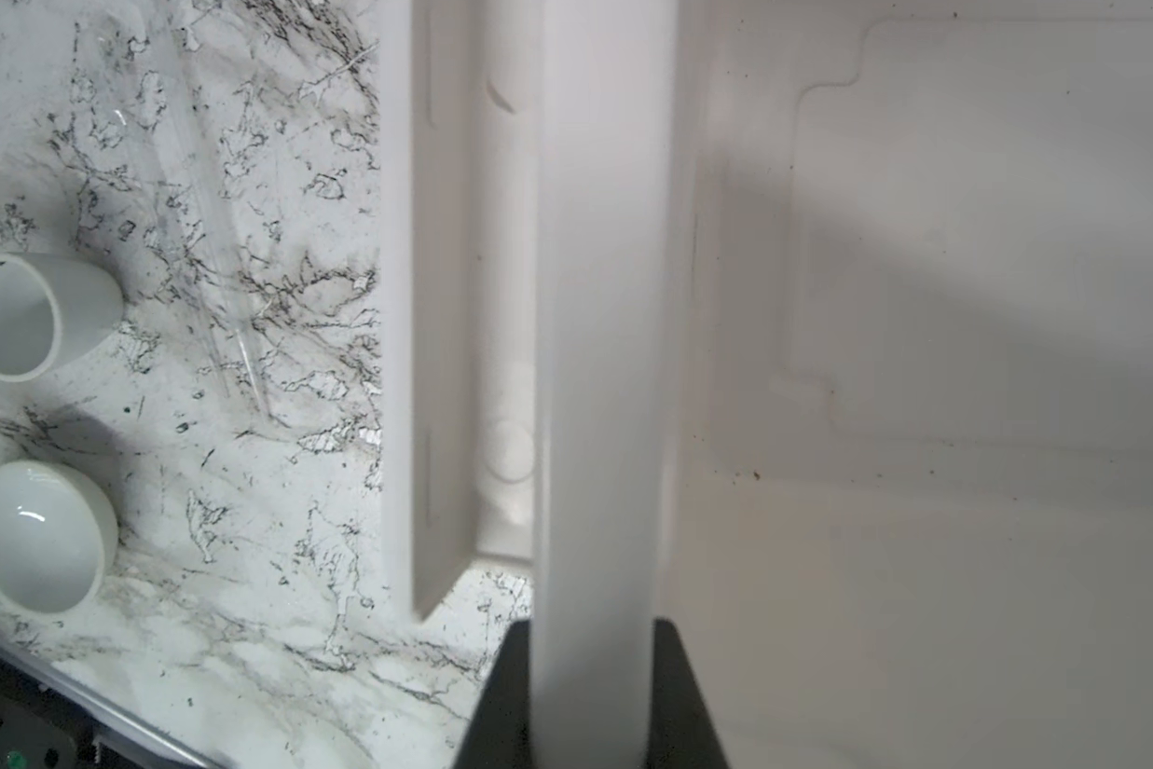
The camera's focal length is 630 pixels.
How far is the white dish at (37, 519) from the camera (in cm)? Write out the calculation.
True size ≈ 6.6 cm
Edge pixels: (39, 461), (39, 614)
Size in the image = 614 - 461 = 153 px
Distance = focal length · true size / size in the image = 630 · 6.6 / 153 = 27.2 cm
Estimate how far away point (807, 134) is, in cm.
23.8
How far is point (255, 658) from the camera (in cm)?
28.1
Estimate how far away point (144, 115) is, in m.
0.249
